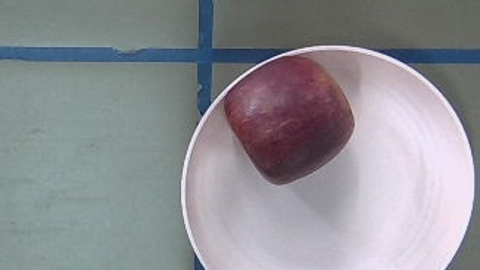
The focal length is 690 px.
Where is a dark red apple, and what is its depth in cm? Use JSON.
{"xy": [289, 118], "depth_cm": 40.3}
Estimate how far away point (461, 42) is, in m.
0.473
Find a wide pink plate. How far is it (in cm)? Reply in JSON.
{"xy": [368, 247], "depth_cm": 49.2}
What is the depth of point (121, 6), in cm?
47.2
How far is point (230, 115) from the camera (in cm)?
42.2
